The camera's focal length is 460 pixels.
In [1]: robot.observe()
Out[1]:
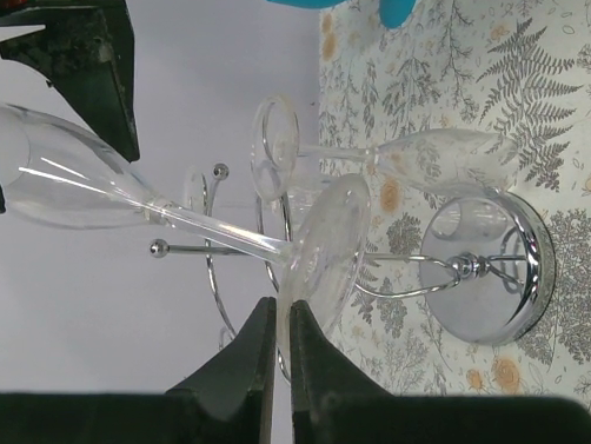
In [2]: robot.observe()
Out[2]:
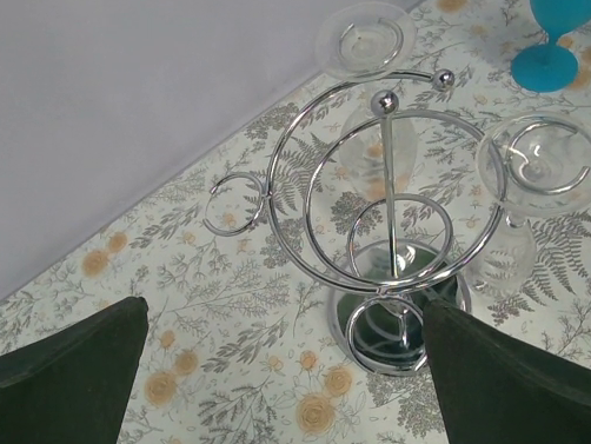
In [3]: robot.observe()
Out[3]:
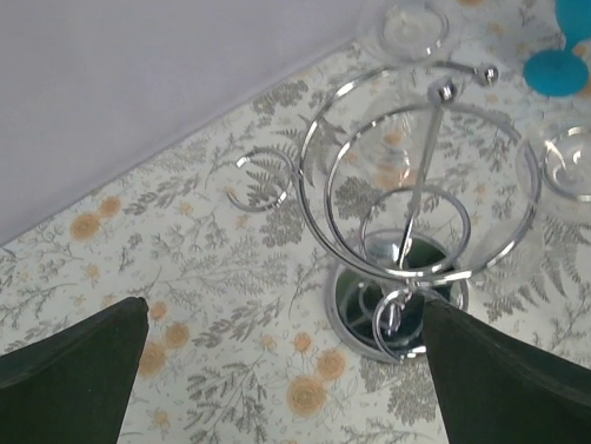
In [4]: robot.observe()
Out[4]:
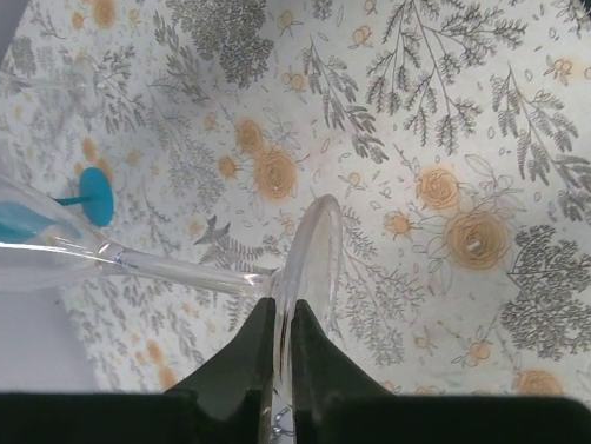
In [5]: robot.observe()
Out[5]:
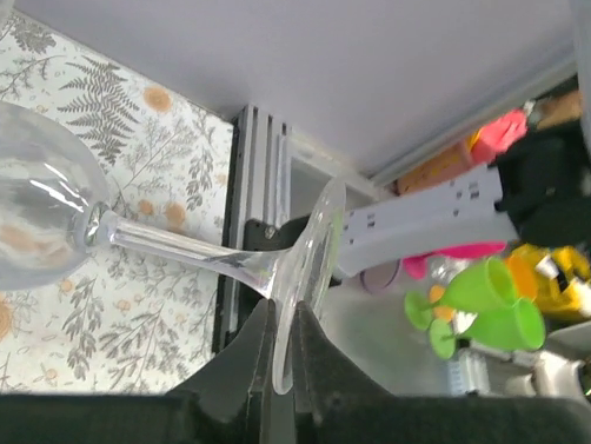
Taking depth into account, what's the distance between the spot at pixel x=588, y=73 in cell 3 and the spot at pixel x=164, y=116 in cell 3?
roughly 20.9in
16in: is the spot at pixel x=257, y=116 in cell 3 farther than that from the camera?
Yes.
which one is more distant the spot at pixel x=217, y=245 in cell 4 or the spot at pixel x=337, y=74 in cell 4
The spot at pixel x=217, y=245 in cell 4 is farther.
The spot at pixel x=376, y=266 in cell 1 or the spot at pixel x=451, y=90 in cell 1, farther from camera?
Farther: the spot at pixel x=376, y=266 in cell 1
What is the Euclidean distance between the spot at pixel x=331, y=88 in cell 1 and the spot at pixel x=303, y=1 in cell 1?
They're about 8.3in apart.
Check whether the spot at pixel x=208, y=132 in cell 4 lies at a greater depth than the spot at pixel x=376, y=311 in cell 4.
Yes.
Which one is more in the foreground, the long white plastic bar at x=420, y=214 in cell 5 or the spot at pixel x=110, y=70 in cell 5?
That's the long white plastic bar at x=420, y=214 in cell 5.
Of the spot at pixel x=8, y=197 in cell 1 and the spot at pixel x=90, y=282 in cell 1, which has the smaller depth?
The spot at pixel x=8, y=197 in cell 1 is closer.
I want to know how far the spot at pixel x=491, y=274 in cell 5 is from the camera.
Around 28.8in.
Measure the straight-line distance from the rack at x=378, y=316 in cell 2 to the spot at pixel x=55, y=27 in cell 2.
That's roughly 16.5in.
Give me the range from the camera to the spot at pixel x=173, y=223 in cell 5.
It's about 22.9in away.
